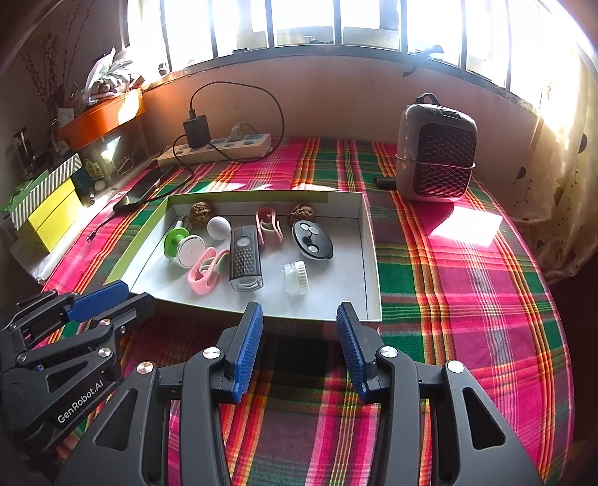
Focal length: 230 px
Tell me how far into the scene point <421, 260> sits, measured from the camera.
20.8 cm

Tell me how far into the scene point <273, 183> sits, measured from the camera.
32.8 cm

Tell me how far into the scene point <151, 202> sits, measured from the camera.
32.8 cm

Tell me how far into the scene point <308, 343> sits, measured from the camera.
16.2 cm

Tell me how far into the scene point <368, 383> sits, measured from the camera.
6.8 cm

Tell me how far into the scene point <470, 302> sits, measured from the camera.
16.8 cm

